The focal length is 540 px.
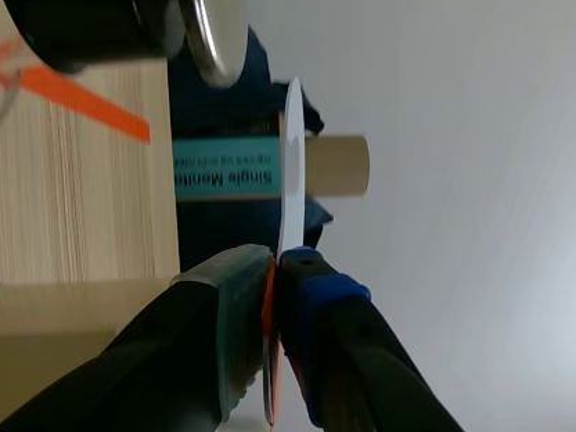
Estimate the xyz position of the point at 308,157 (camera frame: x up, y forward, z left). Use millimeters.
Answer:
(74, 693, -26)

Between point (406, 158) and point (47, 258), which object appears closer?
point (47, 258)

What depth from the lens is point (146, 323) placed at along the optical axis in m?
0.089

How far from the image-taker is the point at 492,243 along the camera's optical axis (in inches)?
55.44

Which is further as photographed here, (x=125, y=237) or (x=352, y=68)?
(x=352, y=68)

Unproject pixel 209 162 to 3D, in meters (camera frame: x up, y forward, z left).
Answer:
(0.060, 0.633, 0.088)

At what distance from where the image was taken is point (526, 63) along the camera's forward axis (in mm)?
1068

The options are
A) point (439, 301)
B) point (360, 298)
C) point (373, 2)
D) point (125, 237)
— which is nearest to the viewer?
point (360, 298)

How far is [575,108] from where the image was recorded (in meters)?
1.127

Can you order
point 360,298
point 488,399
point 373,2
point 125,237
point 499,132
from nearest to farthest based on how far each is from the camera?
point 360,298
point 125,237
point 373,2
point 499,132
point 488,399

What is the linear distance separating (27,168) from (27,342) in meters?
0.167

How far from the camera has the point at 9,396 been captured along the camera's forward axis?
0.601 feet

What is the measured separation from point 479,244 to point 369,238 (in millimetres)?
298

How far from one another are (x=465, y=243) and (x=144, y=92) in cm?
110.8

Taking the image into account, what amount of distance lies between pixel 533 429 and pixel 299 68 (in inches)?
74.76

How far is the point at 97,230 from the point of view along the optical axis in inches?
15.71

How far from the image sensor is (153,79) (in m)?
0.522

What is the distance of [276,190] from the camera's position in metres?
0.642

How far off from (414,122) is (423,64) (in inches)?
5.30

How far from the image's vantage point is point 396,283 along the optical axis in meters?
1.546

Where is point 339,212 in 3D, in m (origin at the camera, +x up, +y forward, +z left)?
(0.008, 1.368, -0.132)

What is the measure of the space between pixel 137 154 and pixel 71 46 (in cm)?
37.2

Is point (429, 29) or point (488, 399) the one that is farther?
point (488, 399)
